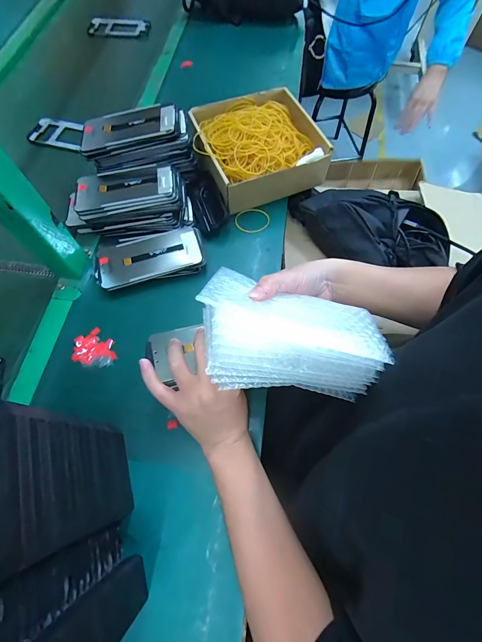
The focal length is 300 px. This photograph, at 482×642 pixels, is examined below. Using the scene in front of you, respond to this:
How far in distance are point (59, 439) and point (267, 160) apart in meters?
0.47

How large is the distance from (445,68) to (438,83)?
45 mm

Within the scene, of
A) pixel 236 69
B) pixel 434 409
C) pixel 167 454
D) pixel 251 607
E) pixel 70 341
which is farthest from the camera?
pixel 236 69

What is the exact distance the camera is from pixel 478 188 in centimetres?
181.0

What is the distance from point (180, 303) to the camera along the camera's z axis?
47.6cm

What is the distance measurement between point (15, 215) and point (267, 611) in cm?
48.0

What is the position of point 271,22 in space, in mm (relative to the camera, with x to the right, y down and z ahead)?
(81, -800, 816)

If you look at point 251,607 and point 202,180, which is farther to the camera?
point 202,180

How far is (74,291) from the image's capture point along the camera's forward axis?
1.563 ft

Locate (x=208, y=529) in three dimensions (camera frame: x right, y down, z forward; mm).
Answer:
(-39, 244, 357)

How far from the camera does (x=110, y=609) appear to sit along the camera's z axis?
244 mm

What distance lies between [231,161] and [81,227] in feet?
0.87

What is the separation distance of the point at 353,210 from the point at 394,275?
0.16m

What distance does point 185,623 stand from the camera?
316 millimetres

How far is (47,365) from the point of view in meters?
0.43

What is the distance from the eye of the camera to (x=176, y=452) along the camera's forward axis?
397 mm

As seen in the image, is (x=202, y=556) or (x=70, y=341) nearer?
(x=202, y=556)

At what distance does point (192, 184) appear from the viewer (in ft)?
1.79

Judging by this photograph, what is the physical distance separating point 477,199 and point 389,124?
4.763ft

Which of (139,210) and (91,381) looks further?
(139,210)

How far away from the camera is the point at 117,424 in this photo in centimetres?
39.4

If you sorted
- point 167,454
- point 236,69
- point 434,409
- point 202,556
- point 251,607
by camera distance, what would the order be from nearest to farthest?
point 434,409 < point 251,607 < point 202,556 < point 167,454 < point 236,69

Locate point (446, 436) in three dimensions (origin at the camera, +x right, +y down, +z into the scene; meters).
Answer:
(0.135, 0.076, 0.199)
